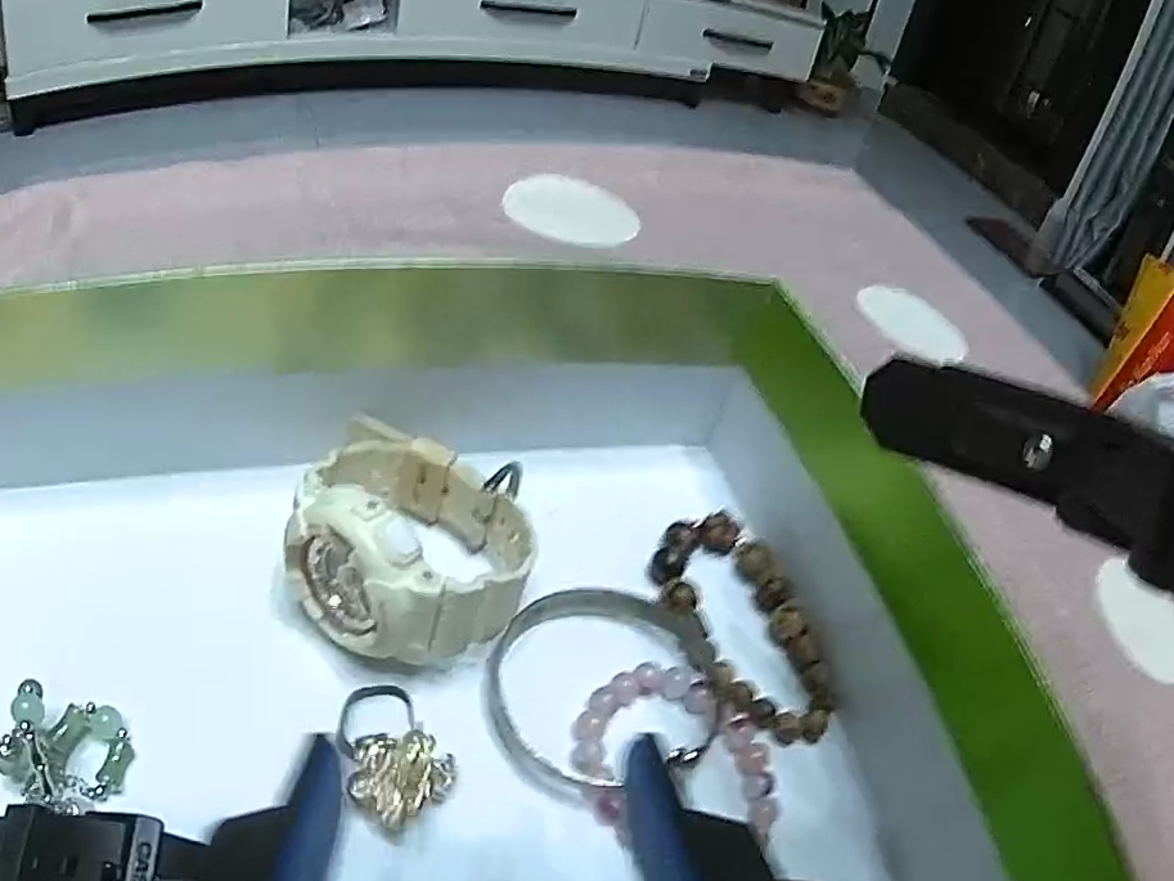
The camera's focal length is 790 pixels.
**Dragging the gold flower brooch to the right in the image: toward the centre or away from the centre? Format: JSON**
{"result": "toward the centre"}

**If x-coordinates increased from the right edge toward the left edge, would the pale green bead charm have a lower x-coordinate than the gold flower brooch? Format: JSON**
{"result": "no"}

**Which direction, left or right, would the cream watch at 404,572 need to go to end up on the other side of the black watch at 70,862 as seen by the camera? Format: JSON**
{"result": "left"}

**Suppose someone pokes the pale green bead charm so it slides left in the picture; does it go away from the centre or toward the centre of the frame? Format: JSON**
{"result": "away from the centre"}

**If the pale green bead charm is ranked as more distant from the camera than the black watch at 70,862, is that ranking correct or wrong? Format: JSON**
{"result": "correct"}

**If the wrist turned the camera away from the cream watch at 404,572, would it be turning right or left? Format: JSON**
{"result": "right"}

